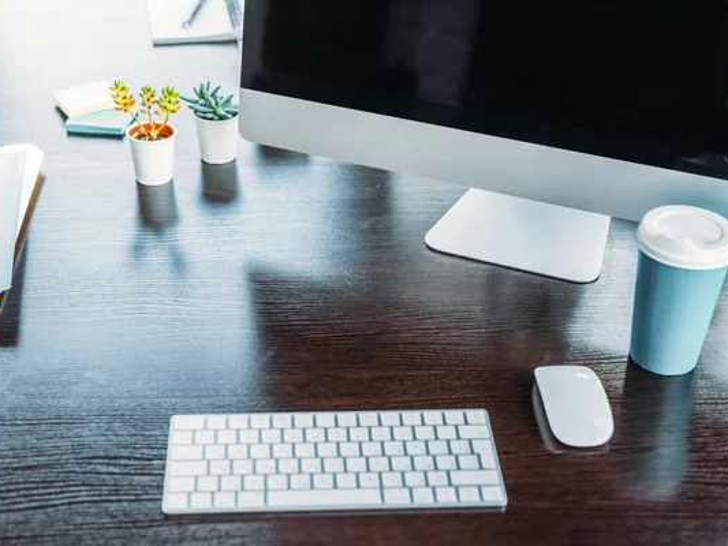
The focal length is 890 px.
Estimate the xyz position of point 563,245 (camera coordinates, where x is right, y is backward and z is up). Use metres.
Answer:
(0.23, -1.04, 0.03)

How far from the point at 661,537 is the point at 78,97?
3.37ft

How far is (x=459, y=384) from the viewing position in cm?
86

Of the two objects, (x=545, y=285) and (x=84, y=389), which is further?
(x=545, y=285)

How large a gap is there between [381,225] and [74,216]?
38 centimetres

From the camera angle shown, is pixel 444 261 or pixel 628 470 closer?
pixel 628 470

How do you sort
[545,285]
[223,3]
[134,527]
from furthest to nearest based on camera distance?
[223,3] > [545,285] > [134,527]

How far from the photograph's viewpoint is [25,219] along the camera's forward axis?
1.08 meters

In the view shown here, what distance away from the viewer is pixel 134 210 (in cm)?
111

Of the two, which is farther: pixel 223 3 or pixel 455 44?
pixel 223 3

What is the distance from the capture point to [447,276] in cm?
101

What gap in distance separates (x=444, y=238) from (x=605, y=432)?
0.34m

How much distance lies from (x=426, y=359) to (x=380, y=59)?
33 cm

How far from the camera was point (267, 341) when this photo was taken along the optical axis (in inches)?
35.6

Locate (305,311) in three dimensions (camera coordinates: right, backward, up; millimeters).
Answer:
(-63, -950, -42)

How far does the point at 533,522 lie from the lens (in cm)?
72

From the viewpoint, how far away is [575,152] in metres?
0.92

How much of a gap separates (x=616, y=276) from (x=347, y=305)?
1.02ft

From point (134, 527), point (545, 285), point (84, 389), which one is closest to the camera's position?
point (134, 527)

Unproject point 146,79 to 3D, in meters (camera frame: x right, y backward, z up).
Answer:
(-0.35, -1.43, 0.31)

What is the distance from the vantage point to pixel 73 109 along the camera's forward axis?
131cm

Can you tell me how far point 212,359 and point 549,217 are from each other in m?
0.45

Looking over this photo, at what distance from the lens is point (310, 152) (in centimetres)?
105
